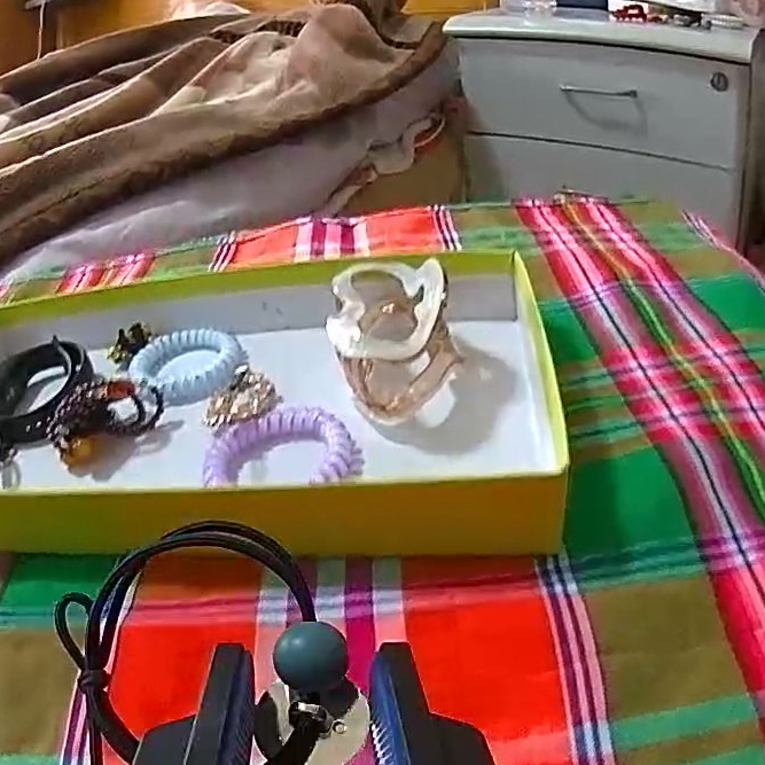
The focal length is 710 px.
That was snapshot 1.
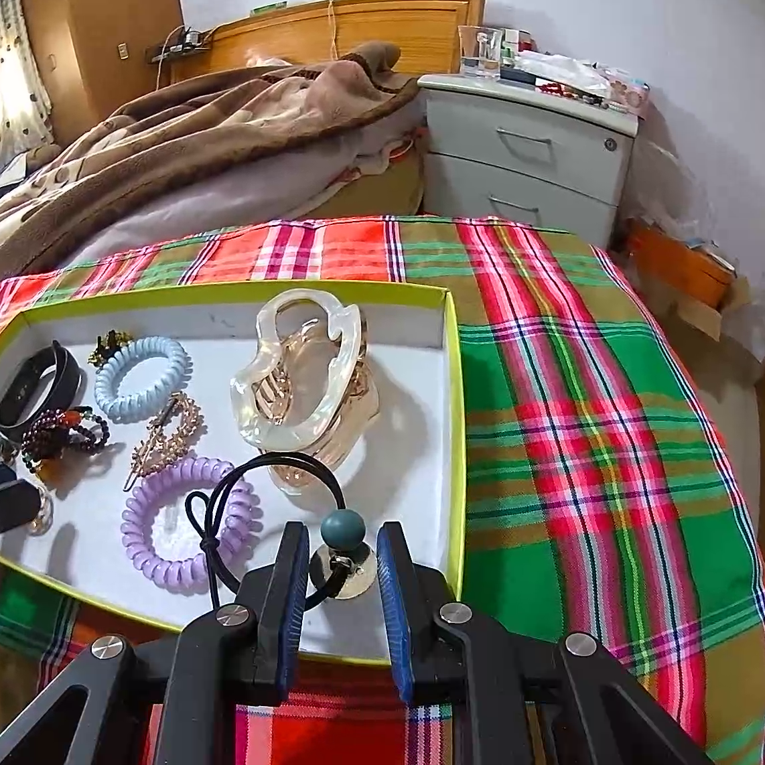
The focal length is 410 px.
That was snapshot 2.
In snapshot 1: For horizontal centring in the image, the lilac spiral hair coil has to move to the right.
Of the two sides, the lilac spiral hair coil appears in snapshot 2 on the left.
